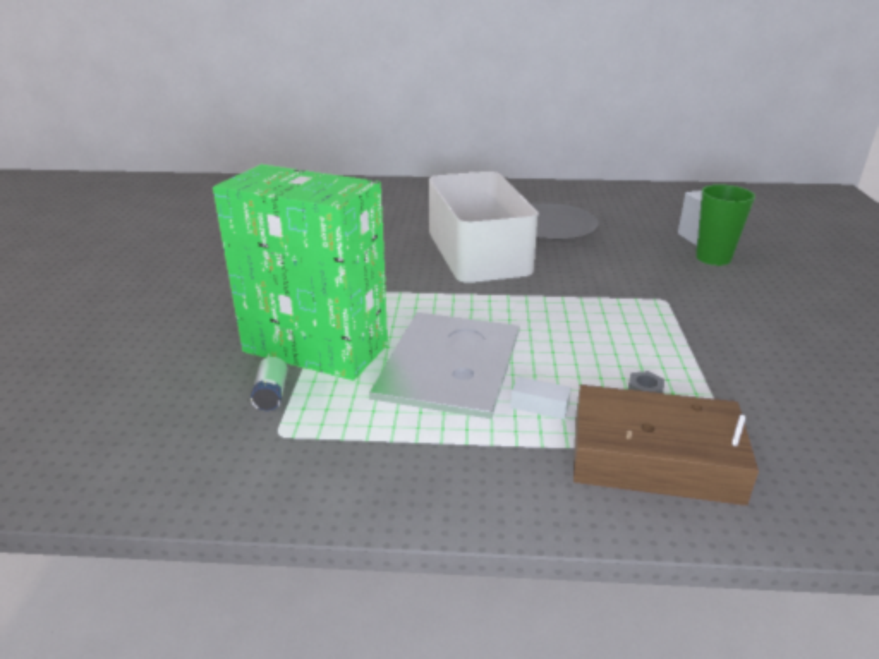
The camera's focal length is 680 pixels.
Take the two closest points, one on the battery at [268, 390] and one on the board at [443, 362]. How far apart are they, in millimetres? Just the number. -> 97
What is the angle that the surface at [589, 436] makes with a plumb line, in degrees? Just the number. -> 90
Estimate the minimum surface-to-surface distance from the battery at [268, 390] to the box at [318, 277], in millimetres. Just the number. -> 26
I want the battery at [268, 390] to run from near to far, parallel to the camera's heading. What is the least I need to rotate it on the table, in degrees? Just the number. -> 4
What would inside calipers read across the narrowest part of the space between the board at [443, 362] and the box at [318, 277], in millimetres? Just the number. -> 16
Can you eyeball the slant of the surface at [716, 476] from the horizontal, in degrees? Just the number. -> 90
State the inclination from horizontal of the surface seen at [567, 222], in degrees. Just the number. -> 1
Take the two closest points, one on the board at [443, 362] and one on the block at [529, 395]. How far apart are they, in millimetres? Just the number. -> 17
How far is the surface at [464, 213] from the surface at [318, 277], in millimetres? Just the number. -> 512
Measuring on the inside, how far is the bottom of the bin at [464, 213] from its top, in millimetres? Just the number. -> 95
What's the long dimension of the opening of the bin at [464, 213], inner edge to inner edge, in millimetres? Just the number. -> 213
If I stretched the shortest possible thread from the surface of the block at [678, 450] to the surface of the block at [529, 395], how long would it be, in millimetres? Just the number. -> 11
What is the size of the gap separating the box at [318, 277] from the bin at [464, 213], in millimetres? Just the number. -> 208
